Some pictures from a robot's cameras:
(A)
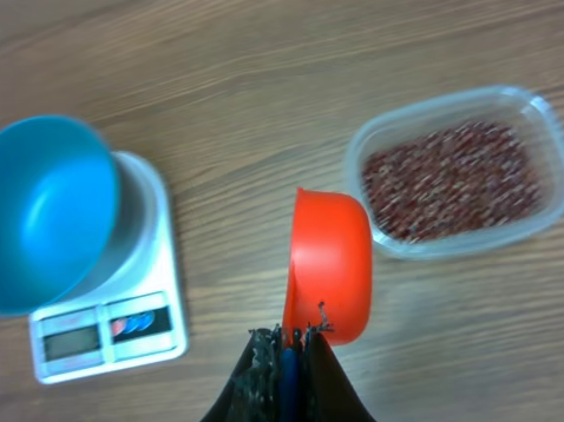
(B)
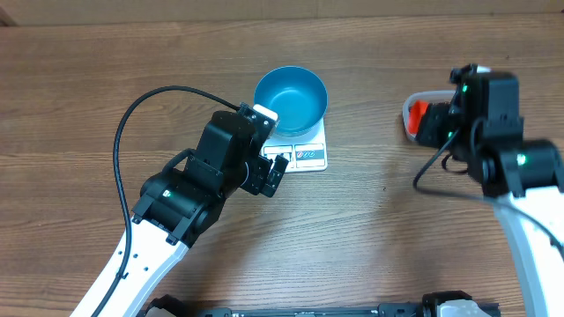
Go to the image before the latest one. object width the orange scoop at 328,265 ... 0.03 meters.
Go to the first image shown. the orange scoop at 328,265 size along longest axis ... 0.04 meters.
